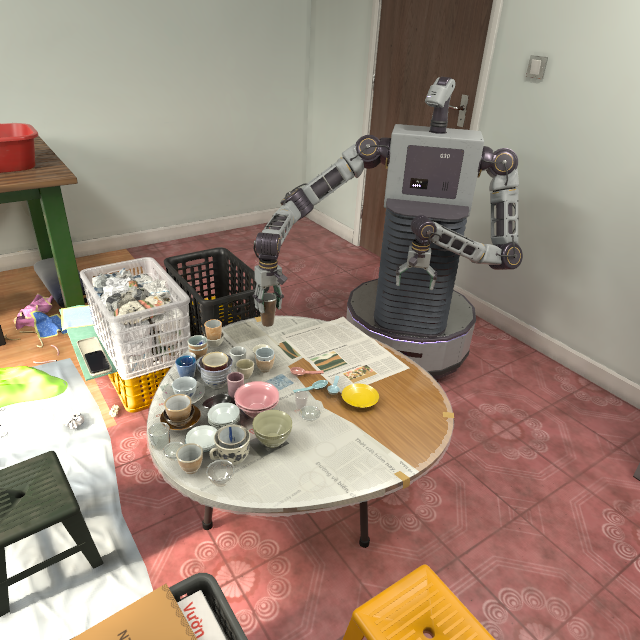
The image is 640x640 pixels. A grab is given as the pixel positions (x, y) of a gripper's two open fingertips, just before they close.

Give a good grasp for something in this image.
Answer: [[173, 464], [207, 458]]

